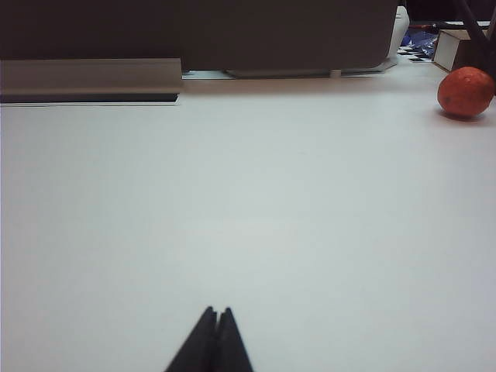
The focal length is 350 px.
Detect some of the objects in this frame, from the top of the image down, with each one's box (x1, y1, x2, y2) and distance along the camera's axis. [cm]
black monitor: [0, 0, 398, 70], 69.4 cm
brown cardboard box: [433, 29, 484, 71], 76.4 cm
black and white checkerboard: [398, 46, 432, 63], 90.3 cm
orange fruit: [437, 67, 495, 117], 52.9 cm

